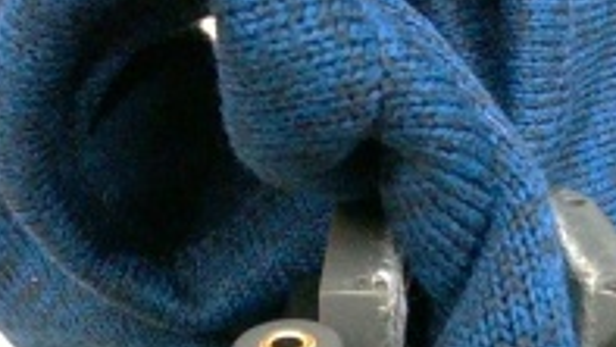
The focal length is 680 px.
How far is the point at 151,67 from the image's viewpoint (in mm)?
103

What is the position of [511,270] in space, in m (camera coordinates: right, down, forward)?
(0.024, 0.011, 0.077)

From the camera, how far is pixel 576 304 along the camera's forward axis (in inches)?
3.01

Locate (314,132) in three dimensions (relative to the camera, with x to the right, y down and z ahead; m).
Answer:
(0.001, -0.005, 0.078)

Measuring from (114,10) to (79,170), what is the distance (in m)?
0.023

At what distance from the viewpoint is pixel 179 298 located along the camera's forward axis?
0.323 ft

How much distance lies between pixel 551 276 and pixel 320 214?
3.5 cm

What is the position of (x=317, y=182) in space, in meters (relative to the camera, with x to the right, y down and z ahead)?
(0.001, 0.001, 0.088)

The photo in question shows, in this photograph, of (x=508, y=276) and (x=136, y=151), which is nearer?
(x=508, y=276)

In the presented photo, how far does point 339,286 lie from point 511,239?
0.021 metres

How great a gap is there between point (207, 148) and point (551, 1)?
5.6 centimetres

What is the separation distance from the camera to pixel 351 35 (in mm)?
77

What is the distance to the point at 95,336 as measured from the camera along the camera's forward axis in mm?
108

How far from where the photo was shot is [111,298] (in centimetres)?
9.7

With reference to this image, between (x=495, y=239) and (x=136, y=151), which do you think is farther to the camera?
(x=136, y=151)

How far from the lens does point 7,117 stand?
91 millimetres

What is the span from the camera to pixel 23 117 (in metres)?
0.091

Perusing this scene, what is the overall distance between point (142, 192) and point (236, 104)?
32 mm

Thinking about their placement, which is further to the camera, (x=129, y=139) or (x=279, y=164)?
(x=129, y=139)

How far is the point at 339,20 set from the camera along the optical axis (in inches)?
3.01

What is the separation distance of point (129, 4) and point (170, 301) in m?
0.040
